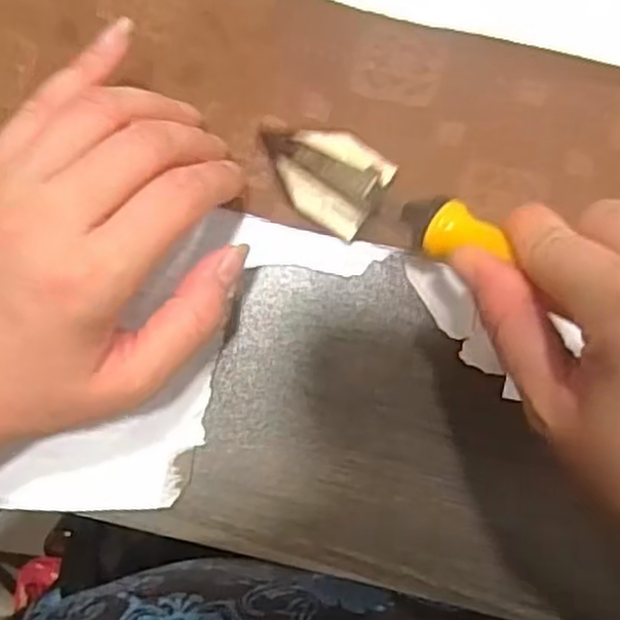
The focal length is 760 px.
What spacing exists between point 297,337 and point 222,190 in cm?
8.0

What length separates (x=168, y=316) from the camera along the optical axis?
0.265 meters

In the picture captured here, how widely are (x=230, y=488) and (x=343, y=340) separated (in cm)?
8.0

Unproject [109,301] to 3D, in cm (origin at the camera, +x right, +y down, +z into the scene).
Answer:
(-6.2, -0.3, 23.4)

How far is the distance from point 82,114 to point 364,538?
7.94 inches

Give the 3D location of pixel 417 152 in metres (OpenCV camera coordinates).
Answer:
(0.044, -0.065, 0.323)

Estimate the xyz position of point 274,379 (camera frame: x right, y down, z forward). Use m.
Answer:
(-0.015, 0.029, 0.321)

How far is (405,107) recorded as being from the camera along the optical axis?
0.323 meters

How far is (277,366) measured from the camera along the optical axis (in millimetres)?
321

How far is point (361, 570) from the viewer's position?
0.322m

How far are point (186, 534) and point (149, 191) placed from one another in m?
0.158

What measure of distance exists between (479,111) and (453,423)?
0.424ft

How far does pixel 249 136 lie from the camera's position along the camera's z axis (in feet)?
1.053

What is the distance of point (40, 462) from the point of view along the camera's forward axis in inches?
12.77

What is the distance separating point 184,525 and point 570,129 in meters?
0.231

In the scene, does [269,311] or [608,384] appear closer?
[608,384]

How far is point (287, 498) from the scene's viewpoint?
32.2 centimetres

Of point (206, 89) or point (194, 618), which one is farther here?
point (206, 89)

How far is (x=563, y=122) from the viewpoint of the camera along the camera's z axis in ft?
1.049

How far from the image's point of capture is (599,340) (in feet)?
0.649
